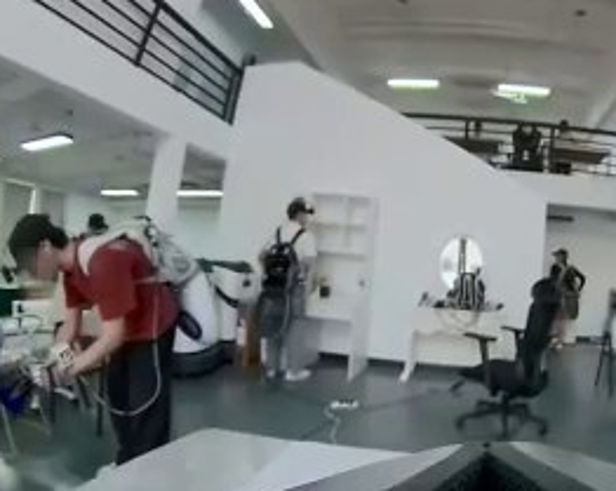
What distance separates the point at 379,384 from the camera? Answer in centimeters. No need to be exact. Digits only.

298

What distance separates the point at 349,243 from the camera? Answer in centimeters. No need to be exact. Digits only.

365

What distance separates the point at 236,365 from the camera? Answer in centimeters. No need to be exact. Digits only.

352

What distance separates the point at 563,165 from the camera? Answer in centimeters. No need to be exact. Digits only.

409

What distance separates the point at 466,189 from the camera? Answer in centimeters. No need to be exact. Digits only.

324

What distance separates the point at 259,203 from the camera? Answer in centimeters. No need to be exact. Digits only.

415

